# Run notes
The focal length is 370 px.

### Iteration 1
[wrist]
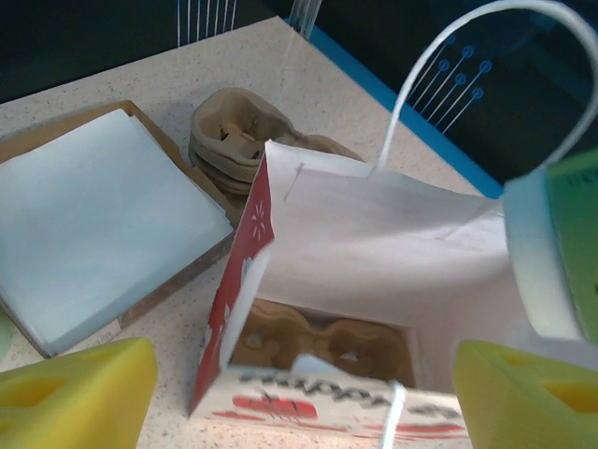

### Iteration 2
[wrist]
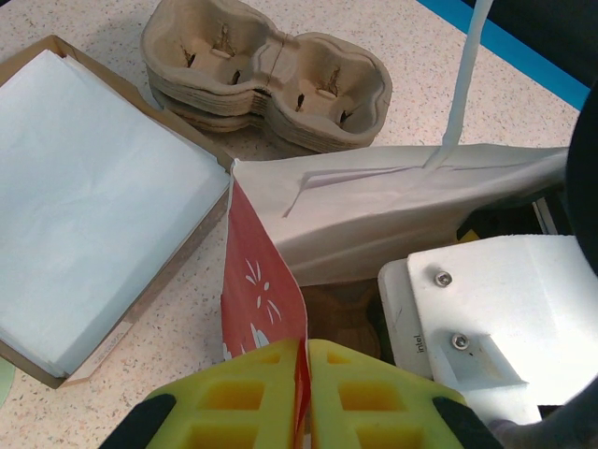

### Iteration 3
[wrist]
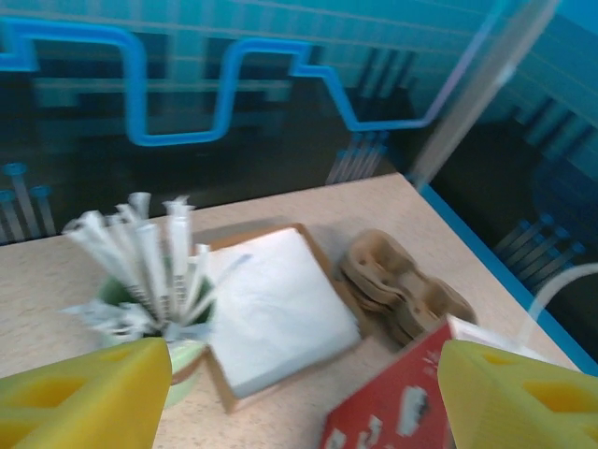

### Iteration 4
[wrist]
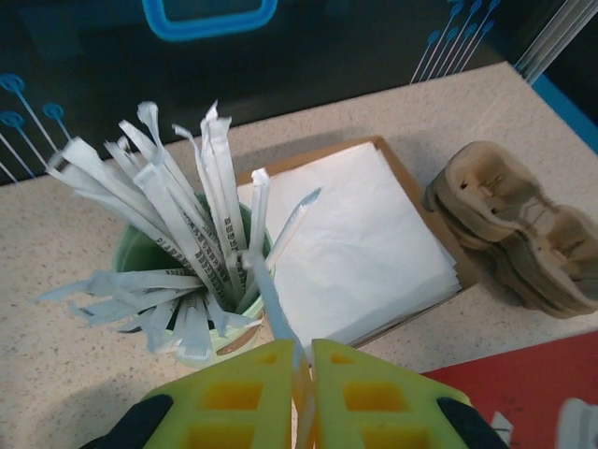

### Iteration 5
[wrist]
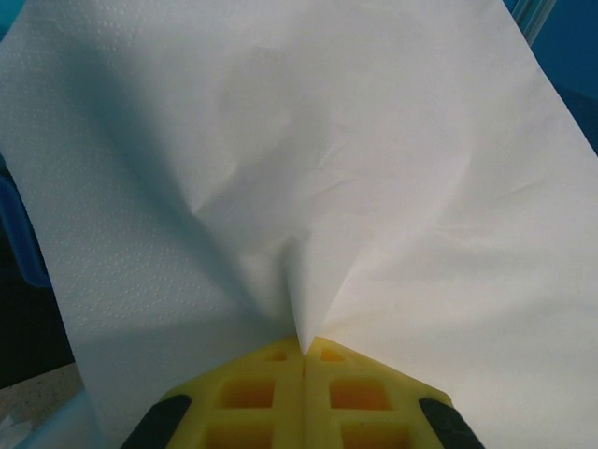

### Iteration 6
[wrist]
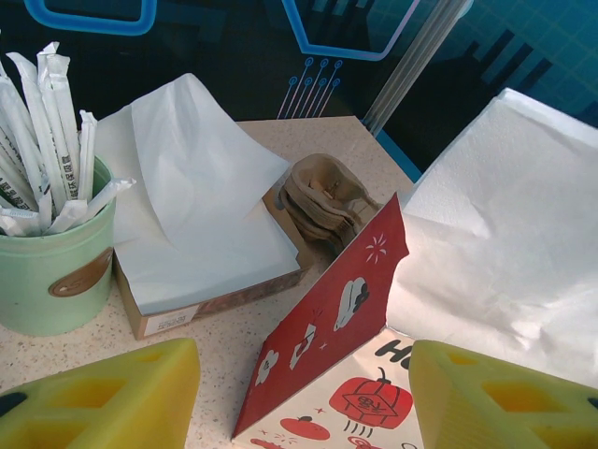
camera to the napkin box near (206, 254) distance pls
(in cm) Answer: 43.4 centimeters
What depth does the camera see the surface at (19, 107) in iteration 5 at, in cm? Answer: 10.0 centimeters
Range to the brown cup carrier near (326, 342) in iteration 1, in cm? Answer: 36.6 centimeters
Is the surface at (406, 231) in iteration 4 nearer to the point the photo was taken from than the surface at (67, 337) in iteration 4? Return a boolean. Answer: false
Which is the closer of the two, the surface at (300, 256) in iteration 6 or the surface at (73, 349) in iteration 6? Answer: the surface at (73, 349) in iteration 6
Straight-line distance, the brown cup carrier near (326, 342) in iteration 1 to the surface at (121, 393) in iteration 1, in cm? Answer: 30.7 centimeters
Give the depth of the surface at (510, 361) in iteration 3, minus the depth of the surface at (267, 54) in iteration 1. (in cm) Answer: -55.8 centimeters
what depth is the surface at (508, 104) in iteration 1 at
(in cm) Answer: 57.1 centimeters
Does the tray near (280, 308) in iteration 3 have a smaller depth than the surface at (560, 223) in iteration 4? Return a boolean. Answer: false
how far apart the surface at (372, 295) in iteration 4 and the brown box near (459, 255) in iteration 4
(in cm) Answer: 10.8 centimeters
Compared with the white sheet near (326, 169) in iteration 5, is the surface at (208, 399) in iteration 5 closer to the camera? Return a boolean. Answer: true
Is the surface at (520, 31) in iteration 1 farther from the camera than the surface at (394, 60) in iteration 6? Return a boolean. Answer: false
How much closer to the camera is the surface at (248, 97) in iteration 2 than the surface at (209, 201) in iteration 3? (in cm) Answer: 32.5 centimeters
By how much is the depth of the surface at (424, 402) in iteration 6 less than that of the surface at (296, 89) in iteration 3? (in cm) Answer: 46.1 centimeters
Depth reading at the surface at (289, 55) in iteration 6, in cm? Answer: 60.8 centimeters
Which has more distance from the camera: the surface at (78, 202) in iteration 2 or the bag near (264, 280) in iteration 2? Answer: the surface at (78, 202) in iteration 2
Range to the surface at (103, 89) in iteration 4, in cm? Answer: 37.1 centimeters
